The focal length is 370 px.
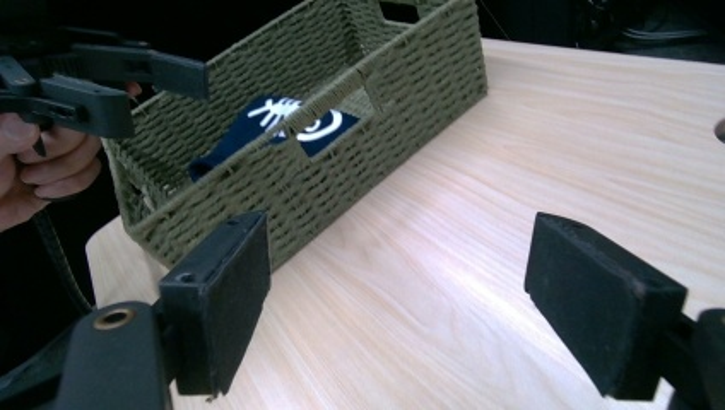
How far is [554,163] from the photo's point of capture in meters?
0.335

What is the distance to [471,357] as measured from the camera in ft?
0.816

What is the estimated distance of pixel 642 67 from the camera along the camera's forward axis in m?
0.380

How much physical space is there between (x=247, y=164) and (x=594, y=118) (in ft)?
1.065

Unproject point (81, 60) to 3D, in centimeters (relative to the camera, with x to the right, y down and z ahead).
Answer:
(-18.1, -9.3, 23.7)

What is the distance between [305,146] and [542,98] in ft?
0.860

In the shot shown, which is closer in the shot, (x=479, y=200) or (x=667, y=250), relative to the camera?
(x=667, y=250)

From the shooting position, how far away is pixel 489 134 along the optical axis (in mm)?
390

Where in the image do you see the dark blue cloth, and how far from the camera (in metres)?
[241, 135], 0.472 metres

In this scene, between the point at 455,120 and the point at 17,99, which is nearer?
the point at 17,99

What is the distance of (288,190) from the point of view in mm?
333

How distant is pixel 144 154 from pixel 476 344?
18.10 inches

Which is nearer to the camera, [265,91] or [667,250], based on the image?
[667,250]

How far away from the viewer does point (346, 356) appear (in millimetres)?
280

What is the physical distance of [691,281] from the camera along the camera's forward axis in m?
0.234

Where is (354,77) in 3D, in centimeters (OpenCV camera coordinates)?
(-0.6, -11.2, 32.8)

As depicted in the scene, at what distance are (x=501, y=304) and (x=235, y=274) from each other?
0.771 ft

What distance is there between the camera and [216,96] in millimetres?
508
